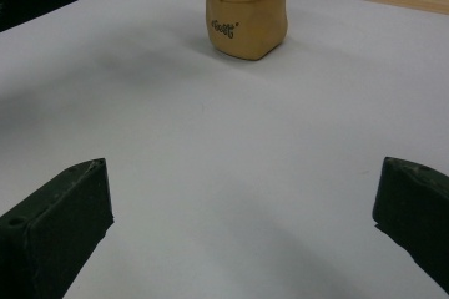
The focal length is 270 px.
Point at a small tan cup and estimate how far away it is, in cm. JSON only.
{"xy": [247, 24], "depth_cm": 24.8}
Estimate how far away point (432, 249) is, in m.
0.07
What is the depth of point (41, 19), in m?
0.49
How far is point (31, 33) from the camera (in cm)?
44.6
